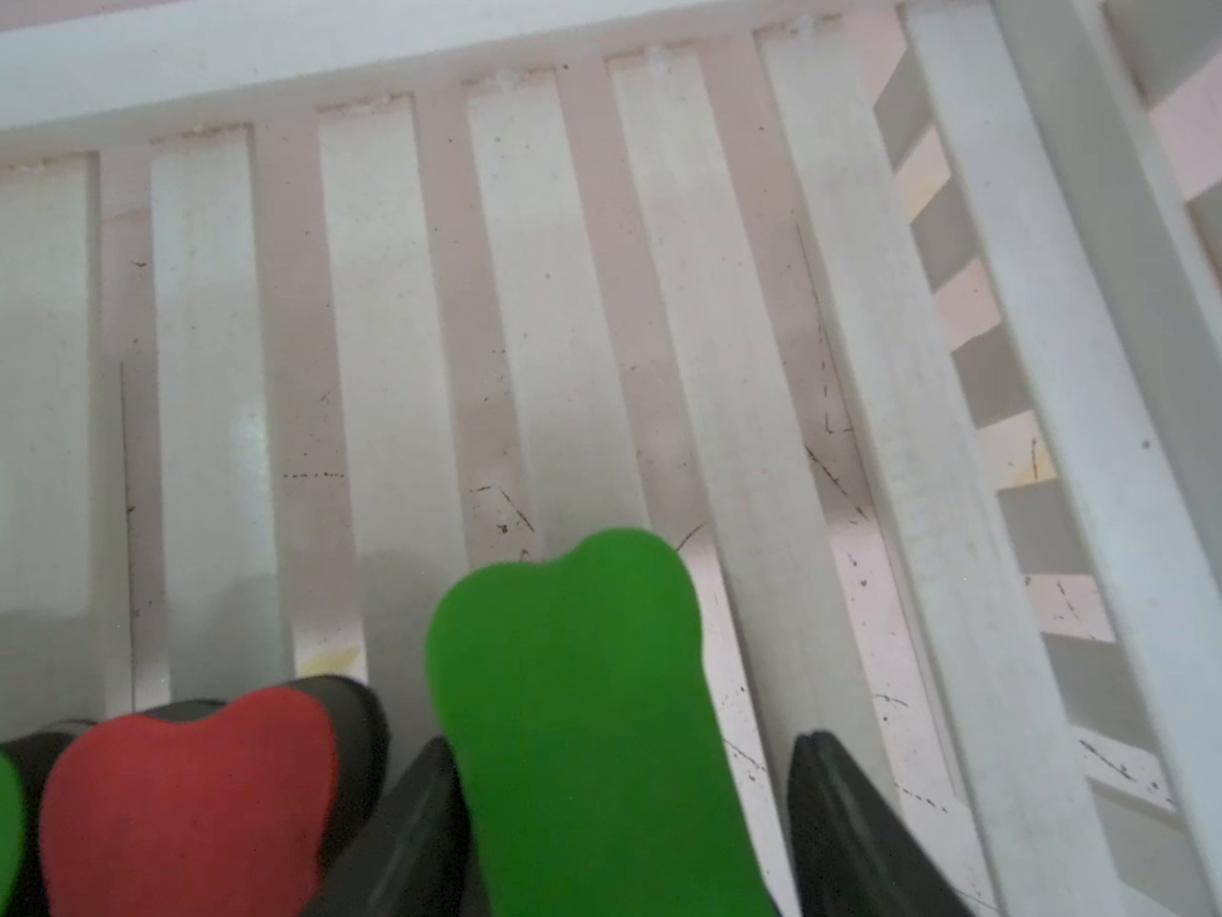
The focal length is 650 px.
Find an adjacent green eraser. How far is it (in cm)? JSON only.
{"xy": [632, 906], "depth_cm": 7.9}
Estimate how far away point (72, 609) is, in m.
0.106
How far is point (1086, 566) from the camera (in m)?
0.114
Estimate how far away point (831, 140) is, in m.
0.128
